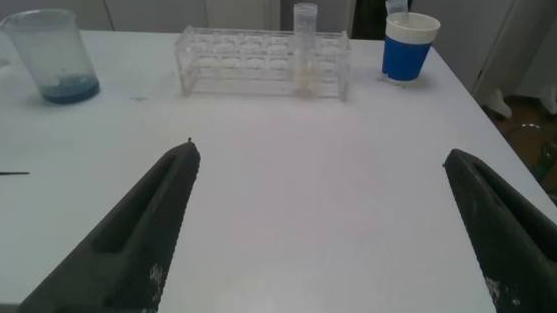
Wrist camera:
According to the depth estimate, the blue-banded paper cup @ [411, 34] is 17.9 inches from the camera.
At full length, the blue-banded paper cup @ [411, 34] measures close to 4.0 inches.
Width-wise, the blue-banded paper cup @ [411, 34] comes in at 2.5 inches.
